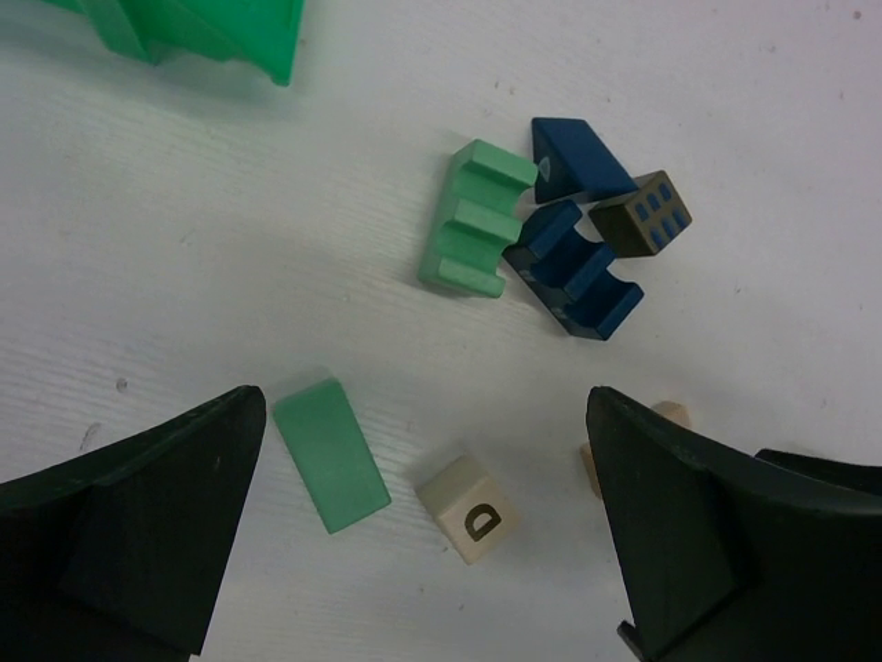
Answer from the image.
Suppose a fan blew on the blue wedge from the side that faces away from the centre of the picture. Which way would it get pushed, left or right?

left

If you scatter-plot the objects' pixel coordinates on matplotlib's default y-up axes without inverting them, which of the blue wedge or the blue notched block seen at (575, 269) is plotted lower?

the blue wedge

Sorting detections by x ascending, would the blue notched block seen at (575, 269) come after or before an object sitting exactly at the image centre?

after

